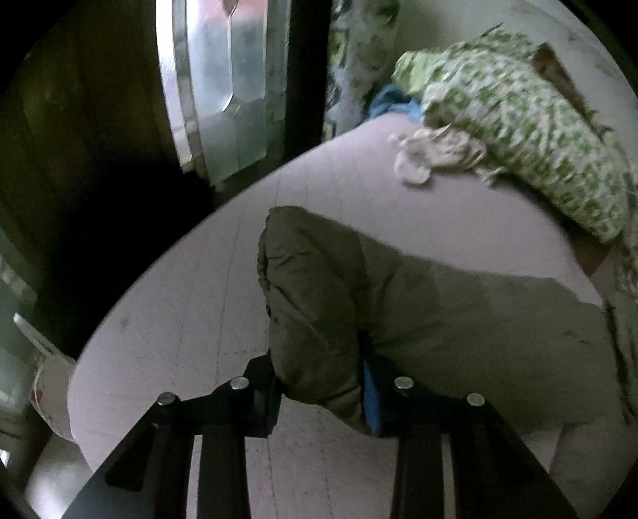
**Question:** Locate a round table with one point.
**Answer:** I don't see a round table.

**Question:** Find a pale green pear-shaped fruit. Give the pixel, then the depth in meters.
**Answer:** I don't see the pale green pear-shaped fruit anywhere in the frame.

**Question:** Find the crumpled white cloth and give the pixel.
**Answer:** x=435, y=151

